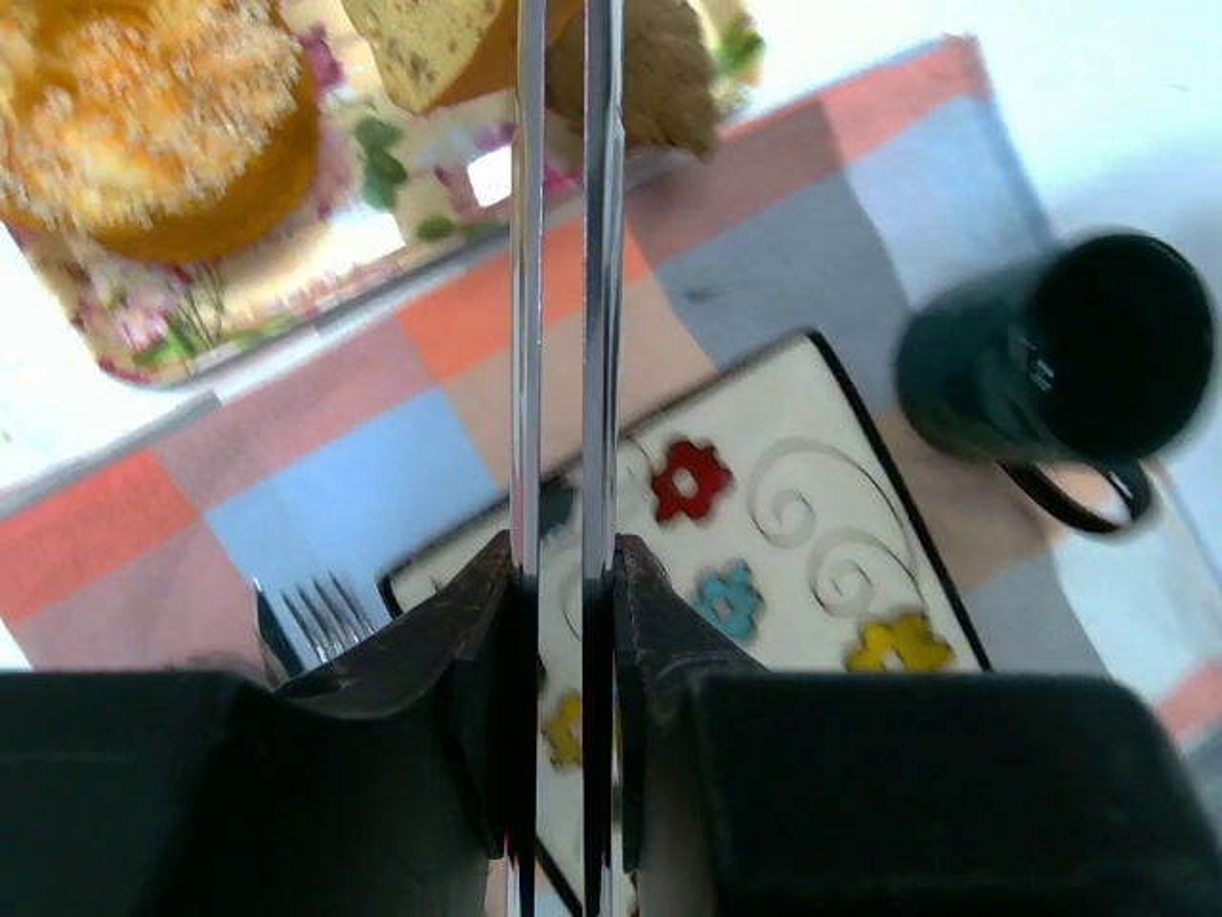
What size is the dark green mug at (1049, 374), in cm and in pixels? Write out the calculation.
Actual span ≈ 9.6 cm
Edge pixels: (1003, 468), (1120, 234)
Apparent span = √((1120 − 1003)² + (468 − 234)²) = 262 px
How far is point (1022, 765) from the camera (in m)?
0.031
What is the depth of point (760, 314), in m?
0.329
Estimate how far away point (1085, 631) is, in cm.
36.5
